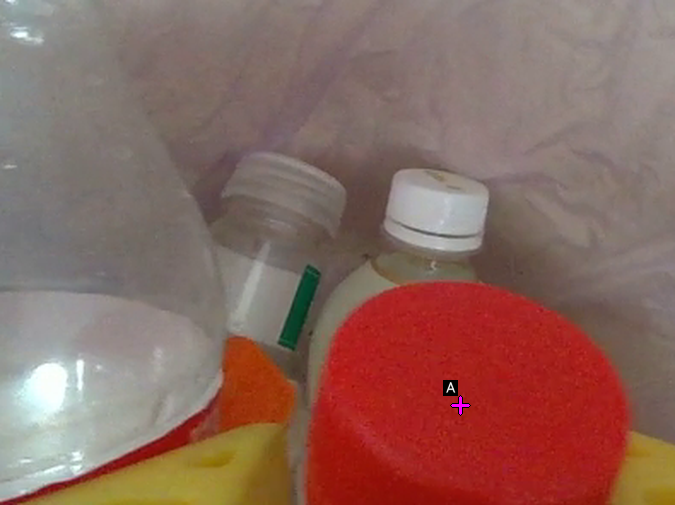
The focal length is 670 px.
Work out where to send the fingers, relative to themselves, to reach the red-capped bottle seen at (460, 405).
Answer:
0.2 inches right, 0.9 inches up and 0.6 inches back
